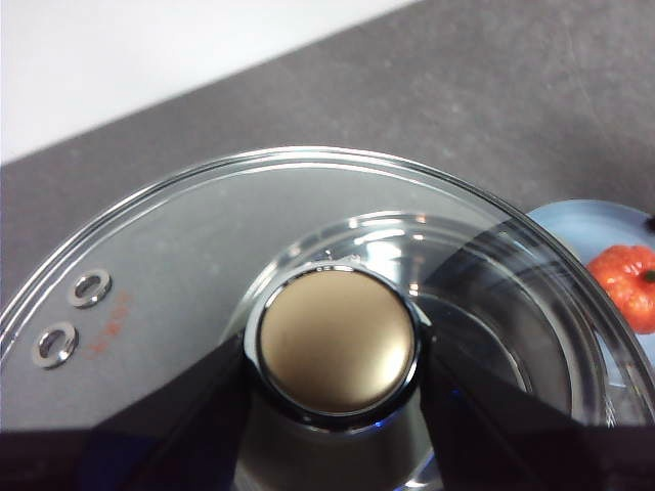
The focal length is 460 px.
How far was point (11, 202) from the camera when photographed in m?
0.62

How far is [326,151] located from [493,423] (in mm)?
139

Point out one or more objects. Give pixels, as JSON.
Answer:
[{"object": "glass lid", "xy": [185, 247]}]

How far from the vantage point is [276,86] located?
72.1 cm

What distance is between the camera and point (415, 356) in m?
0.10

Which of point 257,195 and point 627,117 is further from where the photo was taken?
point 627,117

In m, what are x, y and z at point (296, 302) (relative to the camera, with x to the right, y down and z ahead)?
(-0.009, 0.013, 0.109)

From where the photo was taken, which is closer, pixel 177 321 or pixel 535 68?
pixel 177 321

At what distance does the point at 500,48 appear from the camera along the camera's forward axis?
0.72 meters

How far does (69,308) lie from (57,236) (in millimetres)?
485

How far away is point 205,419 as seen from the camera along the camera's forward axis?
0.296ft

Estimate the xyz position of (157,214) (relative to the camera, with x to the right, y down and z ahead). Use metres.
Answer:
(-0.068, -0.012, 0.178)

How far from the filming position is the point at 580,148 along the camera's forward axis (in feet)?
1.90

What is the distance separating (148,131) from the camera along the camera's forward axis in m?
0.69

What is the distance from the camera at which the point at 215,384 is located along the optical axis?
0.10 m

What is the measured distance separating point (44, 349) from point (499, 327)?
15.7cm

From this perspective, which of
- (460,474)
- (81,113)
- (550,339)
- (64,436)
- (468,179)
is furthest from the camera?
(81,113)

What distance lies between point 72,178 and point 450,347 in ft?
2.18
